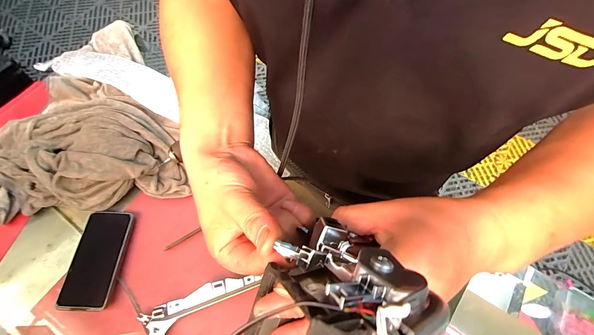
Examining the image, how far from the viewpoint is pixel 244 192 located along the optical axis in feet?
0.73

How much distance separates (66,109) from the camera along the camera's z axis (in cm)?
63.8

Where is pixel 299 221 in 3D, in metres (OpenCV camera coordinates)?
(0.002, 0.045, 0.249)

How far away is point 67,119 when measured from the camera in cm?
59.1

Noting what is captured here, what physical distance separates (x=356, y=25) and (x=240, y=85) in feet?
0.48

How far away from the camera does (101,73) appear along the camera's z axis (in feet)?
2.08

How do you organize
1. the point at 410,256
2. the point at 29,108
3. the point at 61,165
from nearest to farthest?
the point at 410,256
the point at 61,165
the point at 29,108

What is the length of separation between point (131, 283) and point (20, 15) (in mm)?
2443

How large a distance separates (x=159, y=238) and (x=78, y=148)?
23.2cm

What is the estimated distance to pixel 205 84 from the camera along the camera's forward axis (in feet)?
0.94

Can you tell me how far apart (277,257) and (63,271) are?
0.55m

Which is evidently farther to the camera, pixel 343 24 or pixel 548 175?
pixel 548 175

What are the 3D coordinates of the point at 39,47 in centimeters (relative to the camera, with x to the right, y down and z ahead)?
(-160.6, -74.6, 184.7)

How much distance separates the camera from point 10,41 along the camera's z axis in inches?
72.66

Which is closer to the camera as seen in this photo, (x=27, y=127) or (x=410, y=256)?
(x=410, y=256)

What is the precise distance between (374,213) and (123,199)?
1.749ft

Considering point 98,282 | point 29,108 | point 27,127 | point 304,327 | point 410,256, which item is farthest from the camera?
point 29,108

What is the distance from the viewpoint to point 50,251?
1.751 ft

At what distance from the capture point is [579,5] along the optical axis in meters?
0.14

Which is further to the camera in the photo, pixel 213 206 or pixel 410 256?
pixel 213 206

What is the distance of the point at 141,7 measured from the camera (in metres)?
2.02

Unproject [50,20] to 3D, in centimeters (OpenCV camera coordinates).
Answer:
(-161.2, -95.9, 194.1)

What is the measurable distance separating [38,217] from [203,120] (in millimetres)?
510
